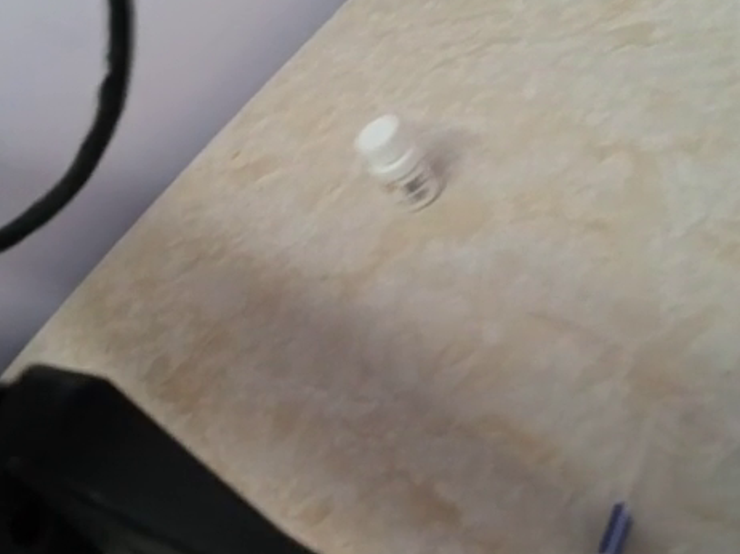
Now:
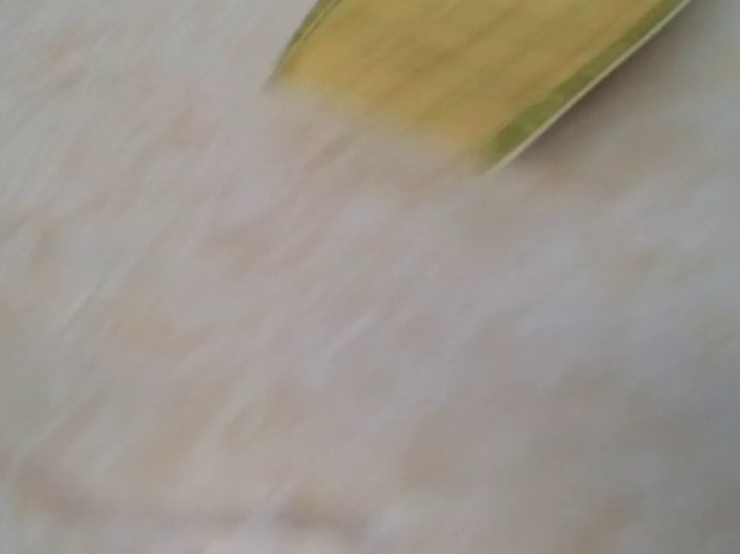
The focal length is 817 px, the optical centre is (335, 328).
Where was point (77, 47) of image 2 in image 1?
[636, 9]
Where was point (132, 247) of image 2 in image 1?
[735, 188]
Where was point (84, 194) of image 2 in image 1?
[674, 137]
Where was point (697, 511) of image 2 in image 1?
out of view
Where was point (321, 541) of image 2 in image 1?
out of view
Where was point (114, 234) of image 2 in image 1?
[715, 175]
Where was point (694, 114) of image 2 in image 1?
out of view
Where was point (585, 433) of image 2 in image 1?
out of view
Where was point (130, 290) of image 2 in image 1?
out of view
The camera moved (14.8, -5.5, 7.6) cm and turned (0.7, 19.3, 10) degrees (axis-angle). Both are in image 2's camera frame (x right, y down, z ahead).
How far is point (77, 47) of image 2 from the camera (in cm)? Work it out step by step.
Match in image 1: (636, 9)
Lens distortion: too large to triangulate
Estimated depth ≈ 49.2 cm
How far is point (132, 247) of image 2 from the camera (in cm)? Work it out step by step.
Match in image 1: (735, 188)
Lens distortion: too large to triangulate
Estimated depth ≈ 37.7 cm
